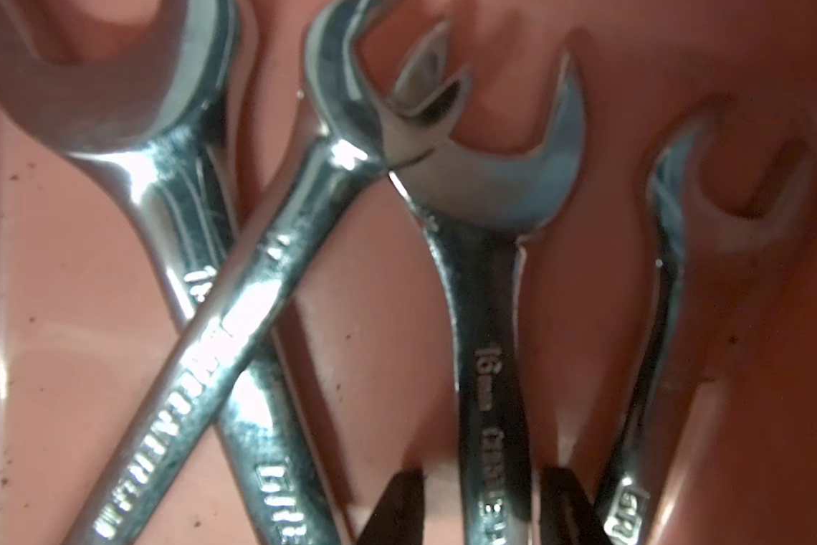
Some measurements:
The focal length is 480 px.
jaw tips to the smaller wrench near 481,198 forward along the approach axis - 13 millimeters
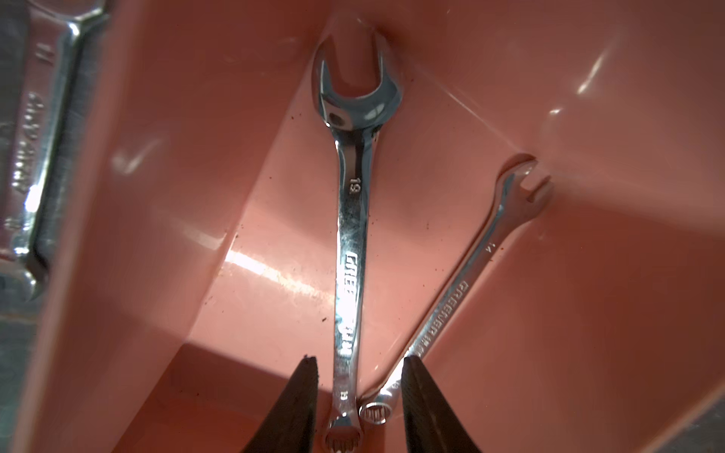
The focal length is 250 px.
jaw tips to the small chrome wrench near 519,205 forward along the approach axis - 60 millimeters
